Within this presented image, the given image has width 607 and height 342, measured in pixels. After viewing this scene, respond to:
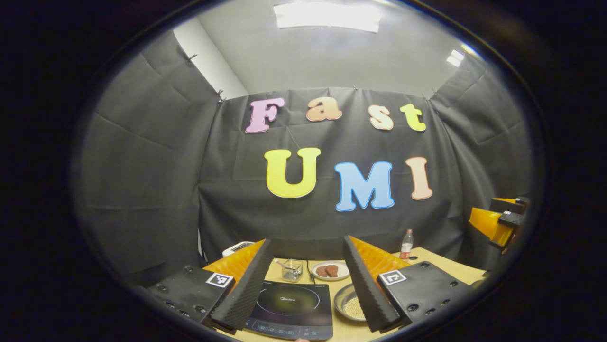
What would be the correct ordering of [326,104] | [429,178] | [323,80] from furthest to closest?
[323,80] → [326,104] → [429,178]

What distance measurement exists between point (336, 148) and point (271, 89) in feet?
7.859

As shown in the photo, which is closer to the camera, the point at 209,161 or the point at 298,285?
the point at 298,285

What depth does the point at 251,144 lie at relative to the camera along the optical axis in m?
1.014

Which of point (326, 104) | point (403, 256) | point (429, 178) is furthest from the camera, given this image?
point (326, 104)

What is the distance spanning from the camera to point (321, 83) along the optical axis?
228.3 cm

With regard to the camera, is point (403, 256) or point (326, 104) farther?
point (326, 104)

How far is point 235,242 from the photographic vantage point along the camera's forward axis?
852mm

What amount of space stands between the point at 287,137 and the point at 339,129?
0.363m

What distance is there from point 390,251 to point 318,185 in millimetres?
686

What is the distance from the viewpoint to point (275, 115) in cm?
107.8

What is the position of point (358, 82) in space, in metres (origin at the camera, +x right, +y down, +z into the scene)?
(0.972, -1.820, 2.081)

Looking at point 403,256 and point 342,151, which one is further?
point 342,151

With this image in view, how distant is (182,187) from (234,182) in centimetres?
36.9

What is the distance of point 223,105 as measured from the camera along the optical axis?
1178 mm

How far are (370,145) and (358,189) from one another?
0.341m

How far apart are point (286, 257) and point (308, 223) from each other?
29.5 cm

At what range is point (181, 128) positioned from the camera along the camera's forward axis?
73.3 cm

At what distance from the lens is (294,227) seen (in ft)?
2.780

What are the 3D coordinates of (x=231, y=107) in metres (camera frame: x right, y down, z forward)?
(-0.667, -0.692, 1.162)

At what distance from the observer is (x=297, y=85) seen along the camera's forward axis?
2357 millimetres

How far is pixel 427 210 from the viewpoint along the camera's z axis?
76.0 centimetres

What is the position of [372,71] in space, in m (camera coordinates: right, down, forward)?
(1.142, -1.908, 1.766)
